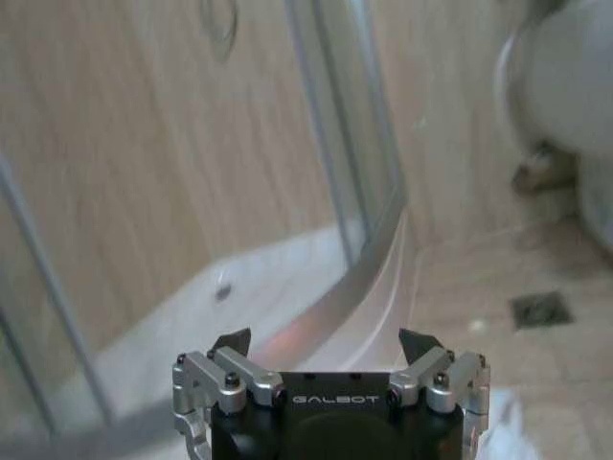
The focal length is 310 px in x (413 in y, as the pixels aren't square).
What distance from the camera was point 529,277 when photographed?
722 millimetres

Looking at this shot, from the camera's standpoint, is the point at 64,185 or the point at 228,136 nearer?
the point at 64,185

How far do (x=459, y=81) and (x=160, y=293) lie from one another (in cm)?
112.5

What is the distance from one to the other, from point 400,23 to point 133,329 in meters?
1.12

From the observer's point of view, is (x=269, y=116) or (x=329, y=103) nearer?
(x=329, y=103)

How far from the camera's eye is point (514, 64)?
0.65 metres

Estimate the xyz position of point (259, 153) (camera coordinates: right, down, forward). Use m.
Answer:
(-0.188, -0.224, 1.169)

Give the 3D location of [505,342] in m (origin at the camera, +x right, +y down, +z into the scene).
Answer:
(0.379, 0.159, 0.598)

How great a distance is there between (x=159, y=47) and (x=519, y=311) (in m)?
1.36

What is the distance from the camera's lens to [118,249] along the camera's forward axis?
103.1cm

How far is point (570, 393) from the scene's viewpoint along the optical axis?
0.47 meters

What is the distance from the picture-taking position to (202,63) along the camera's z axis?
1170 mm

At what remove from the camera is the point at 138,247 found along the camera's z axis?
43.26 inches

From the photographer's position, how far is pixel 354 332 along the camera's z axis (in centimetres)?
59.7

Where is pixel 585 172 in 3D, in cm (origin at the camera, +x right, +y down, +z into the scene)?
(66.1, -10.8, 73.9)

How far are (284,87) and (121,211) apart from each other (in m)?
0.65

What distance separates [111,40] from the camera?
1135 mm

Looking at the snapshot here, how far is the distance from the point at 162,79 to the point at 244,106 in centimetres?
38.7

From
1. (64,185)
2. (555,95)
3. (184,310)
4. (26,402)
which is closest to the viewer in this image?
(555,95)

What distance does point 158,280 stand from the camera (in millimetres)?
1148

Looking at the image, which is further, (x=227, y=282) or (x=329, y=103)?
(x=227, y=282)

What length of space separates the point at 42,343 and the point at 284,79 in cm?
89.5

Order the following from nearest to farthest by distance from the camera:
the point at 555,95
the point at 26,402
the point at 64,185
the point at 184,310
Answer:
the point at 555,95
the point at 26,402
the point at 64,185
the point at 184,310
